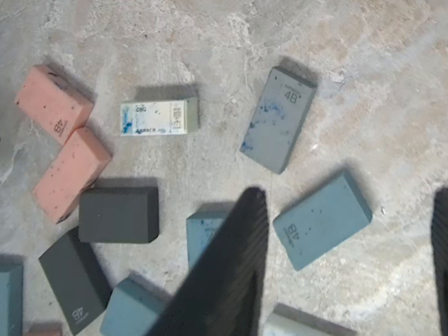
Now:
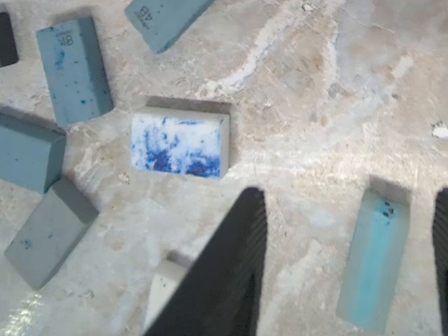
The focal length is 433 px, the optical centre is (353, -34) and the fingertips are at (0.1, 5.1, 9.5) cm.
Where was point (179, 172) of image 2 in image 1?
out of view
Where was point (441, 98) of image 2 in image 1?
out of view
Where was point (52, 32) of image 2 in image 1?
[202, 226]
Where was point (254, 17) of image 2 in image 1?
[390, 253]
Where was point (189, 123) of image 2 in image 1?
out of view
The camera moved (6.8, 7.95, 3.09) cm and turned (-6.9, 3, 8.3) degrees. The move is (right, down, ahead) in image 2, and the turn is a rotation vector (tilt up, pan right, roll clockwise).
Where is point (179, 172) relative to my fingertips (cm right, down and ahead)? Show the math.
Same point in image 1: out of view, so can't triangulate
Depth ~ 19.3 cm
Right of the camera ~ -7.8 cm
Down from the camera ~ 8.6 cm
From the fingertips = (right, down, depth) - fingertips = (-7.8, 8.6, 19.3) - (0.1, 5.1, 9.5) = (-7.9, 3.5, 9.8) cm
Between the fingers? no
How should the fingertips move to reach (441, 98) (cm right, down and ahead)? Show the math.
Same point in image 1: out of view, so can't triangulate
Depth ~ 18.1 cm
Right of the camera ~ 3.7 cm
Down from the camera ~ 5.1 cm
From the fingertips = (right, down, depth) - fingertips = (3.7, 5.1, 18.1) - (0.1, 5.1, 9.5) = (3.6, 0.0, 8.6) cm
Between the fingers? no
